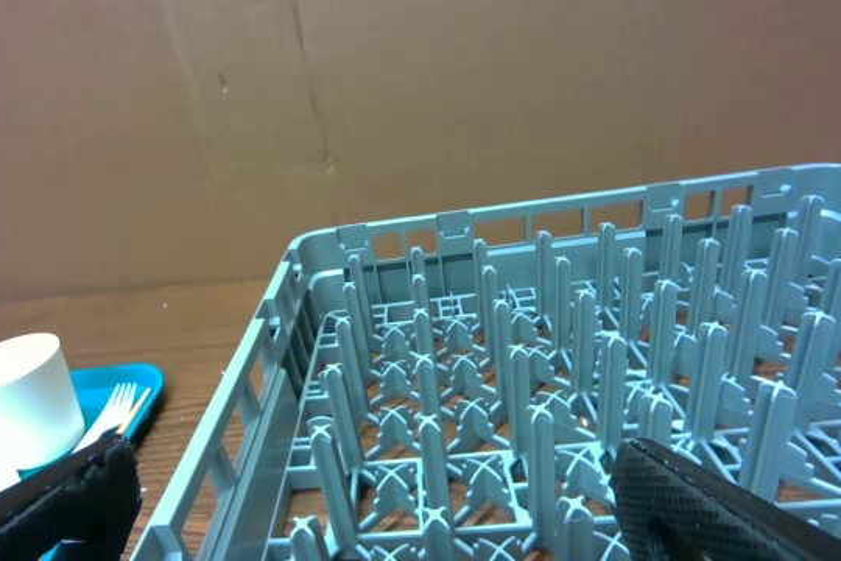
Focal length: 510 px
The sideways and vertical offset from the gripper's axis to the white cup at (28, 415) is 24.8 centimetres to the left and 16.6 centimetres down.
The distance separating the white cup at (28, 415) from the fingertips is 36.5 centimetres.
